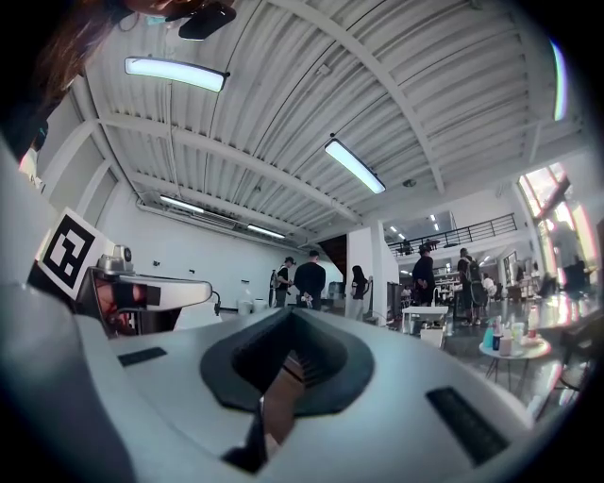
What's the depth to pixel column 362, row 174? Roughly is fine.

166 centimetres.

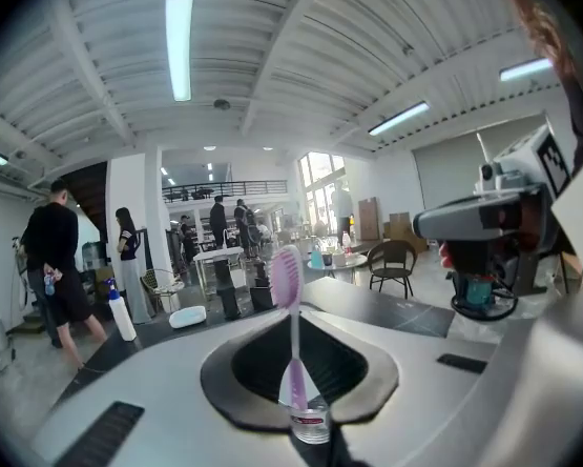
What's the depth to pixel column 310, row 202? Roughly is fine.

517 centimetres.

